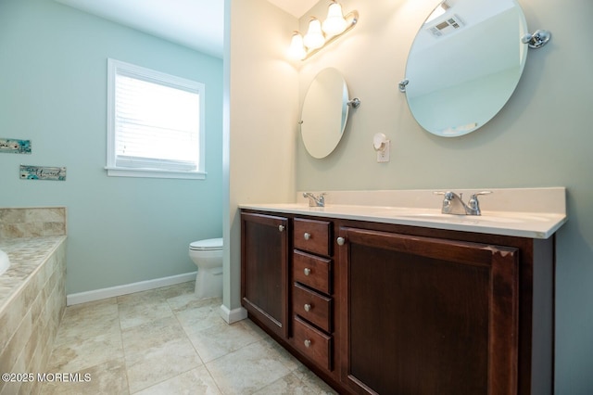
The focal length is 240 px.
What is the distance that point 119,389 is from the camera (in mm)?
1096

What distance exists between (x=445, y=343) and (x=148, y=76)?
2.87m

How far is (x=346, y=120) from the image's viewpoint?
5.32 feet

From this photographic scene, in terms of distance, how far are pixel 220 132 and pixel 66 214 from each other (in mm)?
1509

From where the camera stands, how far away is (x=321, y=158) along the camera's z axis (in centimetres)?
182

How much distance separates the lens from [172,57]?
2410 mm

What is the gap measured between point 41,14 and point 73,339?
2.37 m

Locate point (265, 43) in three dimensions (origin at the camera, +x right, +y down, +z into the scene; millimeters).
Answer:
(-237, -1180, 1850)

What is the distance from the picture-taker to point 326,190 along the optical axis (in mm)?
1795

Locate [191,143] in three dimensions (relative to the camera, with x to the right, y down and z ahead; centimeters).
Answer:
(-110, -57, 254)

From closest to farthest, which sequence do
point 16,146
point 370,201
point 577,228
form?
point 577,228, point 370,201, point 16,146

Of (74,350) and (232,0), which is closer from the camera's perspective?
(74,350)

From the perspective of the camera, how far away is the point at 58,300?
1601 millimetres

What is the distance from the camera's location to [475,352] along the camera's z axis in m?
0.63

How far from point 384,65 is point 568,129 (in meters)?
0.89

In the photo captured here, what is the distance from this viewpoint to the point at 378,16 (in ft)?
4.74

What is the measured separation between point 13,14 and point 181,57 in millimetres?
1133

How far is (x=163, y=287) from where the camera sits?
2.33m

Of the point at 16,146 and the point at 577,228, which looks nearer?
the point at 577,228

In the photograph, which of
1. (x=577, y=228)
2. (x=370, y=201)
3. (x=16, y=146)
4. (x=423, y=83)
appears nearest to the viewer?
(x=577, y=228)

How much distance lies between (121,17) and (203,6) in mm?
741

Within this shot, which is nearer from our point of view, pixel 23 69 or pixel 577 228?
pixel 577 228

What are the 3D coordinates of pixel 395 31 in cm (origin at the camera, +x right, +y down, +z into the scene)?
(56, -93, 136)
